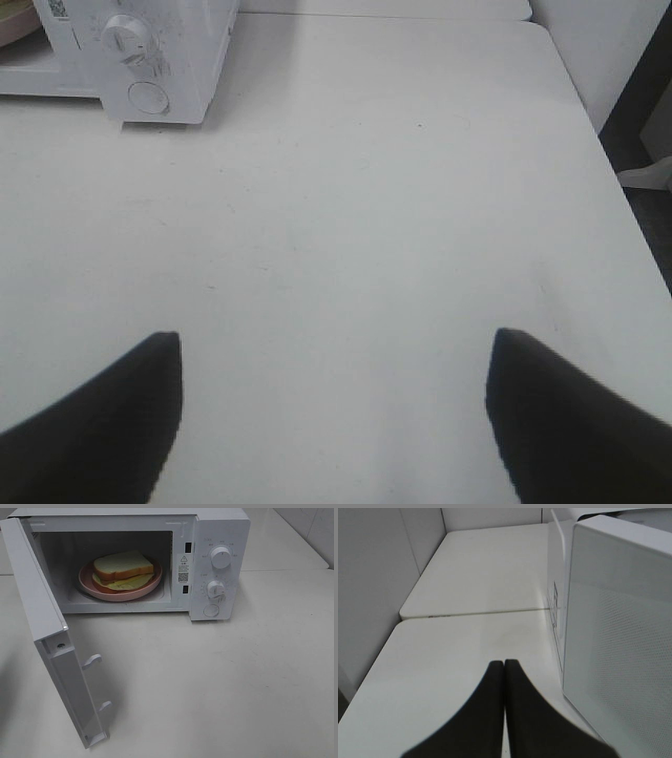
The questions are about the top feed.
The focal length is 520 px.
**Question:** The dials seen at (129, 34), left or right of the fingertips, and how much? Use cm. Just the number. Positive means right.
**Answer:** -15.8

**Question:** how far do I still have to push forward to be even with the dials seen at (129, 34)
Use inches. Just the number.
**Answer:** 14.0

